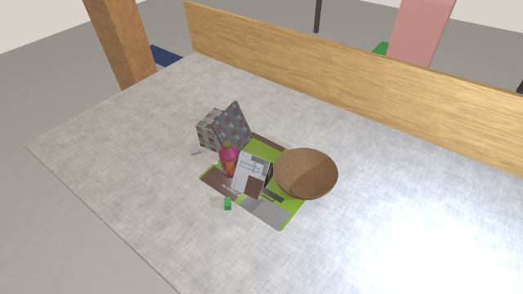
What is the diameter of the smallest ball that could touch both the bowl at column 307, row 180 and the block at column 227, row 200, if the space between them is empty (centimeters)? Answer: 15.7
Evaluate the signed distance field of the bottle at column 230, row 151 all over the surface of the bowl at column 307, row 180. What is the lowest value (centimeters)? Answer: 12.8
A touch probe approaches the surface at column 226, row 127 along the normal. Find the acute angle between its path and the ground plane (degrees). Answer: 22
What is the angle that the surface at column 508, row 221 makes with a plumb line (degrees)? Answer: 90
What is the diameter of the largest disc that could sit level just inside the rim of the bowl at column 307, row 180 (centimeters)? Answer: 20.4
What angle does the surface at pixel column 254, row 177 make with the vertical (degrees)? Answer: 38
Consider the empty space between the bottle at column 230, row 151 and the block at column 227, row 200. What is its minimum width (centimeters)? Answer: 9.7
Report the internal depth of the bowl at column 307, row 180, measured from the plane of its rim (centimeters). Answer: 8.7
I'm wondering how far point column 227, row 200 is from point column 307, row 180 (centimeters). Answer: 28.4
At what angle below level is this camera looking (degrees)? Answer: 45
